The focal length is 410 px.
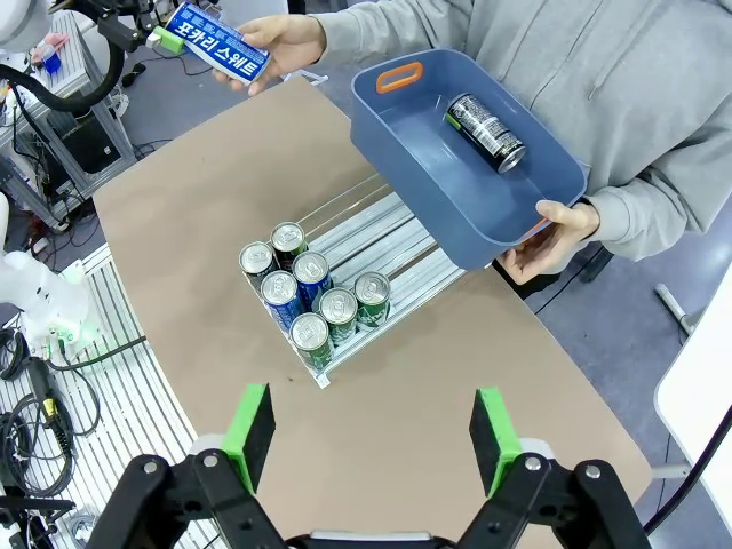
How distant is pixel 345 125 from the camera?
86.9 centimetres

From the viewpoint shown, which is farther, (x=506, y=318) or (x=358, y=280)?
(x=506, y=318)

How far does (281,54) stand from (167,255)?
456 mm

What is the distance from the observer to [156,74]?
86.95 inches

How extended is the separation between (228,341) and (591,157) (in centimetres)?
64.4

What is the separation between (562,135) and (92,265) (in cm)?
104.7

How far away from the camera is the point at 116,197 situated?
796 millimetres

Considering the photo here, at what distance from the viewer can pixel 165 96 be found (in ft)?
6.920

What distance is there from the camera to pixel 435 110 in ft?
1.894

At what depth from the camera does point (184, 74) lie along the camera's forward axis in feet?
7.167

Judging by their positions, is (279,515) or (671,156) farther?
(279,515)

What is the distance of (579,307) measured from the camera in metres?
1.662

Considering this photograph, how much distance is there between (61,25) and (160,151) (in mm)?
1656

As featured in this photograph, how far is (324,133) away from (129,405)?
725mm

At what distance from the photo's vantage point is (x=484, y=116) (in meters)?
0.505

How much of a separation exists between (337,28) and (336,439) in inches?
24.01

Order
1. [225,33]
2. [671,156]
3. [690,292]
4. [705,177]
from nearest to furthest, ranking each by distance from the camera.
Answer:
1. [225,33]
2. [705,177]
3. [671,156]
4. [690,292]

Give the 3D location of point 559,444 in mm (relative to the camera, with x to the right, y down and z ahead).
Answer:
(332, 272, 611)

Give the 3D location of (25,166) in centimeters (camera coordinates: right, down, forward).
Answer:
(-178.7, -62.1, 157.3)

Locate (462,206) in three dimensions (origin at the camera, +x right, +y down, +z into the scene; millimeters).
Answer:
(126, -100, 514)

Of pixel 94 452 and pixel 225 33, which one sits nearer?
pixel 225 33

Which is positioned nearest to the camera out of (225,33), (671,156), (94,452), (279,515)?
(225,33)

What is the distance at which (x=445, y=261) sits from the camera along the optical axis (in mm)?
732
